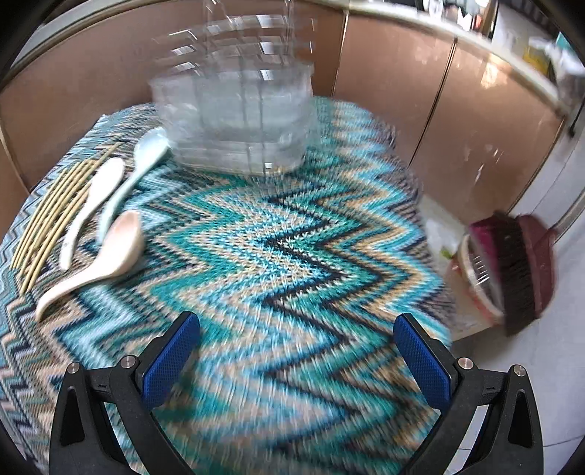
The distance between the lens and the pink spoon at [103, 262] is 12.5 centimeters.
The range from the camera to the pale blue spoon at [133, 181] is 18.0 centimeters.
The picture puts pixel [374, 124] at a depth of 29.8 centimeters.
The segment joining the pale blue spoon at [133, 181] and the cloth at [291, 255] has a length of 17.4 centimeters.
Between pixel [333, 211] and the cloth at [291, 255], the more distant from the lens is pixel [333, 211].
